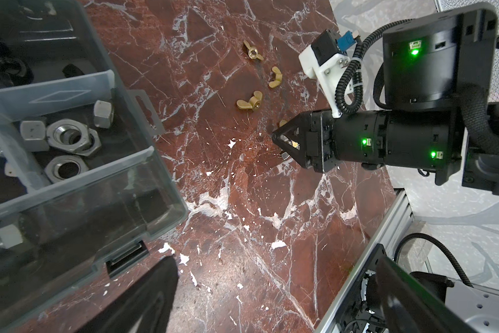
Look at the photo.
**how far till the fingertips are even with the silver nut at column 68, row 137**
The silver nut at column 68, row 137 is 9.5cm ahead.

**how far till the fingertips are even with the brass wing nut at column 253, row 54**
The brass wing nut at column 253, row 54 is 29.1cm ahead.

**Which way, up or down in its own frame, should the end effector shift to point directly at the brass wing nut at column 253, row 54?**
The gripper should go up.

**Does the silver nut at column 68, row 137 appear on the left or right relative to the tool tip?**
Left!

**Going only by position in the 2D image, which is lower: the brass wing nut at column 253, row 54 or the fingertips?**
The fingertips are lower in the 2D image.

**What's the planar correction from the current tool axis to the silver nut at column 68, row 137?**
Shift 17.5cm to the left and 2.7cm up.

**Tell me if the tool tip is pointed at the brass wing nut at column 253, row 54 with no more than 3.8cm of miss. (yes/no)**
no

